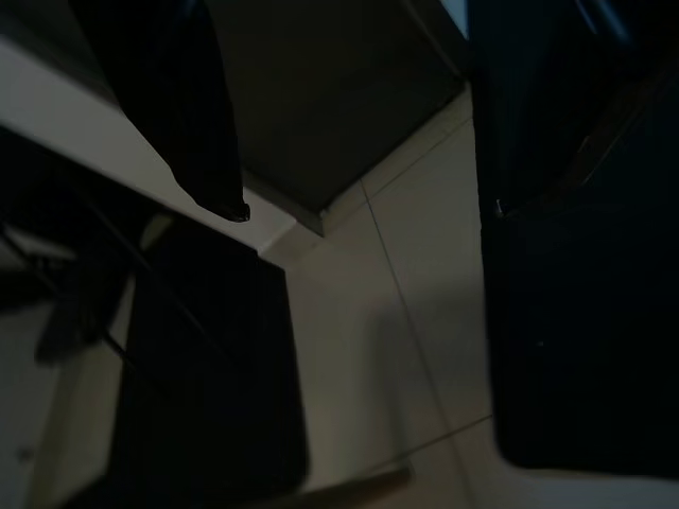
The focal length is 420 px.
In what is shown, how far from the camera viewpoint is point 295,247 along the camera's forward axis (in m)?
1.103

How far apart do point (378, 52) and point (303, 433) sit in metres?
0.784

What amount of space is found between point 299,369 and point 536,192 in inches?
34.61

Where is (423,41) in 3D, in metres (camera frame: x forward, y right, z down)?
(0.827, 0.168, -0.438)

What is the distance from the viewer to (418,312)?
79.9 cm

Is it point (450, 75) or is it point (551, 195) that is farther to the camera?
point (450, 75)

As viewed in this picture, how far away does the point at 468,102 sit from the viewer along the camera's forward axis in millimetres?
917

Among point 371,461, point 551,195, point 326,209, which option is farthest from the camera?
point 326,209

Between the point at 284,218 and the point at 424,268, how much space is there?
1.356 ft

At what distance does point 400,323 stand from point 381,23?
1.897ft

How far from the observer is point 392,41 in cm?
82.0

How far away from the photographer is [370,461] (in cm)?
74.6

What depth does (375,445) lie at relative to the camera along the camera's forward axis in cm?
75.4

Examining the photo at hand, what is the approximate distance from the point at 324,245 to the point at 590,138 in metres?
0.969

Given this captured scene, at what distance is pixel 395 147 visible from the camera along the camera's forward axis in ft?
3.316

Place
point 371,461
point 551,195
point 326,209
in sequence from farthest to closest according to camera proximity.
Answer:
point 326,209 > point 371,461 > point 551,195

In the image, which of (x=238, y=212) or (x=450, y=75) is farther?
(x=450, y=75)

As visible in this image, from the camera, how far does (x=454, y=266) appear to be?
30.68 inches

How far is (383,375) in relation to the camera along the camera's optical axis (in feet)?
2.613

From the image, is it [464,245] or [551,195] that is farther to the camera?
[464,245]

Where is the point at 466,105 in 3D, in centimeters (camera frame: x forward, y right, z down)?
(91.7, 27.9, -34.4)

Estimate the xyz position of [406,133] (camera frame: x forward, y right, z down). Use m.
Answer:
(0.974, 0.157, -0.300)
